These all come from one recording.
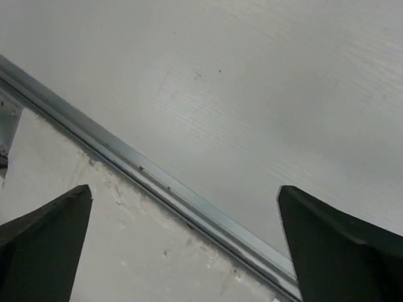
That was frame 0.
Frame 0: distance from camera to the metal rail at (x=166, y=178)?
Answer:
39.0 cm
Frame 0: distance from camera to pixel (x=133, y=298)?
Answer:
42.2 cm
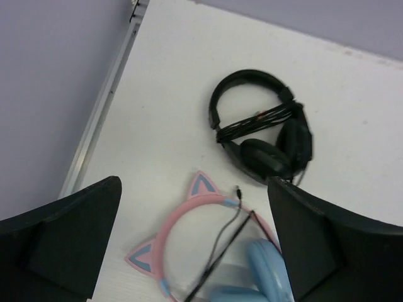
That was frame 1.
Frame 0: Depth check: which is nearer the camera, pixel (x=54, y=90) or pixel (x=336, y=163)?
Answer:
pixel (x=336, y=163)
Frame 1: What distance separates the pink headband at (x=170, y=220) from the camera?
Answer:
37.6 cm
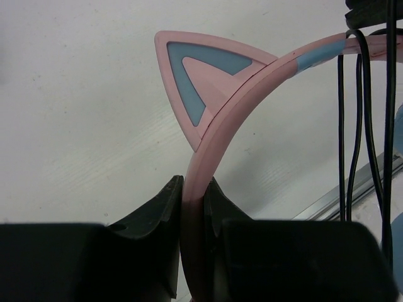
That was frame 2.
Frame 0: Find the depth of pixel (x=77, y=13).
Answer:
41.5 cm
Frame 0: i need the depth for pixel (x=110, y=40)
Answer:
39.9 cm
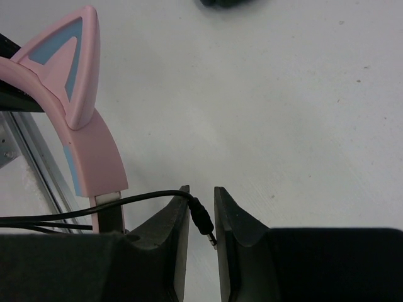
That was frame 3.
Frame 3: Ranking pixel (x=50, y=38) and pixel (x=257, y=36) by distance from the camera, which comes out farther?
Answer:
pixel (x=257, y=36)
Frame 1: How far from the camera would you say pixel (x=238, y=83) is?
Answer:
45.6 cm
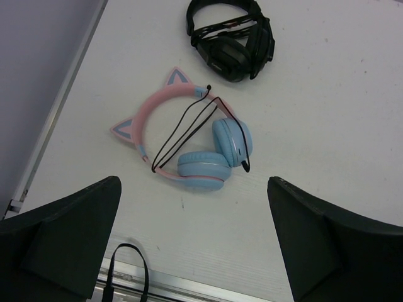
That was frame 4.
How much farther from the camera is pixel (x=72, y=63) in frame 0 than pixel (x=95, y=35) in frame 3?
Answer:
32.2 cm
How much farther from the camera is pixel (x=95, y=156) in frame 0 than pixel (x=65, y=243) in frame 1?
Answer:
33.4 cm
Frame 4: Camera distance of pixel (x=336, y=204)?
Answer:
46.0 cm
